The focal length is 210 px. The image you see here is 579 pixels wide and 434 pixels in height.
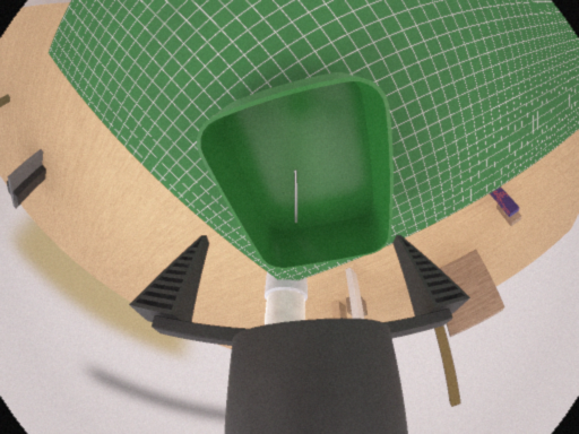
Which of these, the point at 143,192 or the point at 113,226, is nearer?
the point at 143,192

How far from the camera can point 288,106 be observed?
0.192 meters

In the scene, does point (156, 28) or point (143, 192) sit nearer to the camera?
point (156, 28)

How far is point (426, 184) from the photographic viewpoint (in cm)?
24.7

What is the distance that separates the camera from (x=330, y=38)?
0.477 ft

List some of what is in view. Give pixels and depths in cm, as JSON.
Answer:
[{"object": "bin", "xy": [322, 163], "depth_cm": 23.4}]

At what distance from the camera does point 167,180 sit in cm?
25.5

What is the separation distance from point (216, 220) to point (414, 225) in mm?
309

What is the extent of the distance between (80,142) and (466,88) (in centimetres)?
218.4

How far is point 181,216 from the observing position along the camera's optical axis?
156.0 centimetres

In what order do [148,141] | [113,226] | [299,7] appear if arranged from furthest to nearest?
[113,226]
[148,141]
[299,7]

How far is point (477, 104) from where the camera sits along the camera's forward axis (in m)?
0.161

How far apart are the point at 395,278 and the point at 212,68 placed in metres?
2.447

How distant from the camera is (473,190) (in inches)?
9.64

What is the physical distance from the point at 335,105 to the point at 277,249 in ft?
0.624

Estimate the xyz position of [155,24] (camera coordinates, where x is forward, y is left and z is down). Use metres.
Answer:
(0.121, 0.140, -0.201)

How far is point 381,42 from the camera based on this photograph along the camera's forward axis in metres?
0.141

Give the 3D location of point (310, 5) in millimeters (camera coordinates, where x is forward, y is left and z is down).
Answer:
(123, -19, -193)
